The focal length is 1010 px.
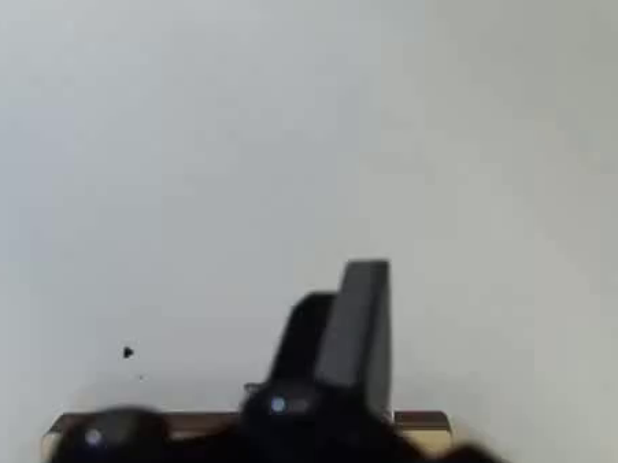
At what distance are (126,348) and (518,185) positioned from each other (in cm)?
21.7

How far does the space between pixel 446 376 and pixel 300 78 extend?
0.17 metres

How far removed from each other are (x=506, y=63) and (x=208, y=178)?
0.537 feet

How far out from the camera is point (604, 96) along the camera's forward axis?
0.51 m

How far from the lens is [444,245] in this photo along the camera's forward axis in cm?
52.2

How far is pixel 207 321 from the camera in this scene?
53.2 centimetres

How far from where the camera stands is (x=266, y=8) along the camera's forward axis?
0.51 metres

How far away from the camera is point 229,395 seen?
53.6 cm

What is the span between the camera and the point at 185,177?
0.52 metres

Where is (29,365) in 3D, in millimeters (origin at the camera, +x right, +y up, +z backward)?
(-138, -67, -539)

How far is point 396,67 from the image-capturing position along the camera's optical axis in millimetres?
514

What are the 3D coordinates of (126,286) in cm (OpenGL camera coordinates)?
(-9.0, -2.8, -53.2)

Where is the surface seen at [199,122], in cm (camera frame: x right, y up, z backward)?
(-5.4, 5.5, -52.1)

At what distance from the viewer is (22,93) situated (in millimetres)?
523

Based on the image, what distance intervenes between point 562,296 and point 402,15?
0.558 ft

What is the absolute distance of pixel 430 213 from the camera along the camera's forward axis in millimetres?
521

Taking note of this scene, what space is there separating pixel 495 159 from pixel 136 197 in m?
0.18

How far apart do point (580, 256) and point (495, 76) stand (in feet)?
0.35
